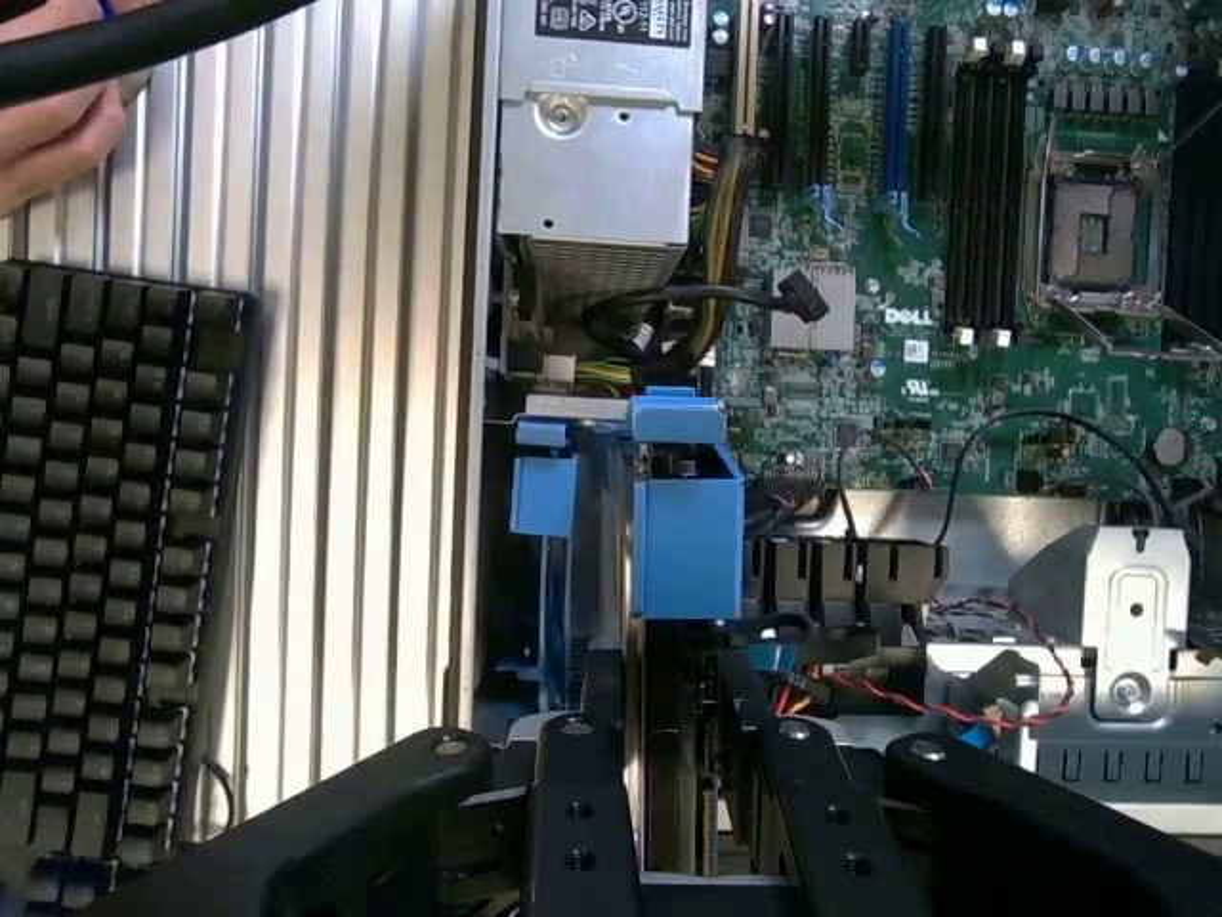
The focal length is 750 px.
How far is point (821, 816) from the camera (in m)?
0.085
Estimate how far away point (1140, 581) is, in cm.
32.4
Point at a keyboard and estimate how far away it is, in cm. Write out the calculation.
Location: (98, 572)
Endpoints: (125, 277), (125, 872)
Span in pixels = 872 - 277 = 595 px
True span ~ 29.3 cm
Distance = focal length * true span / span in pixels = 750 * 29.3 / 595 = 36.9 cm
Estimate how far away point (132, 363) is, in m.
0.360
